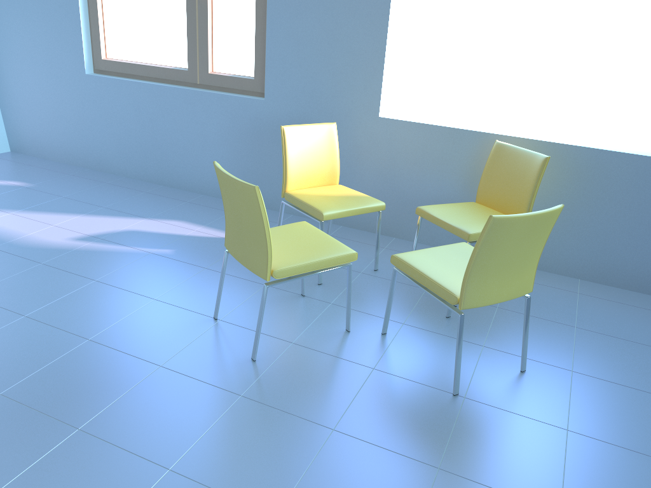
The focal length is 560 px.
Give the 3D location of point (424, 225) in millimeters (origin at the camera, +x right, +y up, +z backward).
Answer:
(591, 108, -3347)

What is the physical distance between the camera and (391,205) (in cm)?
340

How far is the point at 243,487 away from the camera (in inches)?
63.3

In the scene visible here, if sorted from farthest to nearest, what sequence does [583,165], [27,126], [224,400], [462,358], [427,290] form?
1. [27,126]
2. [583,165]
3. [462,358]
4. [427,290]
5. [224,400]

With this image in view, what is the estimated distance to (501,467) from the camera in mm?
1746

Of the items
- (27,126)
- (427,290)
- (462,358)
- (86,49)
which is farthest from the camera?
(27,126)

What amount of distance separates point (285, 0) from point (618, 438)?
9.02ft

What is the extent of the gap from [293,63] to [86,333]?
1957 mm

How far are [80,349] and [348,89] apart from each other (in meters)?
2.01

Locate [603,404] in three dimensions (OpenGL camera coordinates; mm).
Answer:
(1020, -590, -2072)

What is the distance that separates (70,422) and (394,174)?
218 centimetres

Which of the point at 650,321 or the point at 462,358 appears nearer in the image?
the point at 462,358

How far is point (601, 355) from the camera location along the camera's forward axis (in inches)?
93.7

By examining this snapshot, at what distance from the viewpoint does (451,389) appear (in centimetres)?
209

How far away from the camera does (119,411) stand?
186 centimetres

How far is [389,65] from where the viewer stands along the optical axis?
3.21m

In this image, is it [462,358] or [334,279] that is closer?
[462,358]

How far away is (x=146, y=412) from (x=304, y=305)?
3.04 ft

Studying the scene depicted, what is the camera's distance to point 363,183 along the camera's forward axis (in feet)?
11.2

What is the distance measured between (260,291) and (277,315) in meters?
0.23

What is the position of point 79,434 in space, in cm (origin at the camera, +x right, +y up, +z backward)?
(-76, -59, -175)

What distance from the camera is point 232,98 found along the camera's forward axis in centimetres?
361
